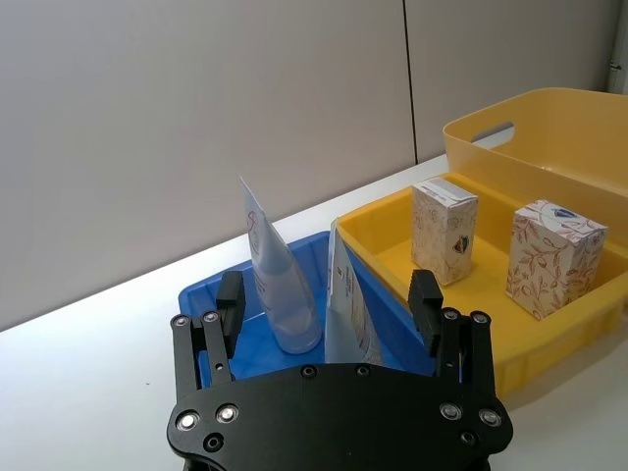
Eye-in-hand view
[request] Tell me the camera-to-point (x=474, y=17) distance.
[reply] 57.8 centimeters
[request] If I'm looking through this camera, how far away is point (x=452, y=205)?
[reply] 36.3 centimeters
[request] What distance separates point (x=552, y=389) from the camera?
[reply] 30.5 centimeters
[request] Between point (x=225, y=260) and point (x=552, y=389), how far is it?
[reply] 39.3 centimeters
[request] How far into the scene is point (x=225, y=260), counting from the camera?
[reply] 52.9 centimeters
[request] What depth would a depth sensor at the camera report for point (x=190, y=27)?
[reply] 42.5 centimeters
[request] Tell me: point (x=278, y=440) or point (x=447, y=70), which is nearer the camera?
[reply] point (x=278, y=440)
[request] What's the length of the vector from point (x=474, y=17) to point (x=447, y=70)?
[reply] 8.1 centimeters
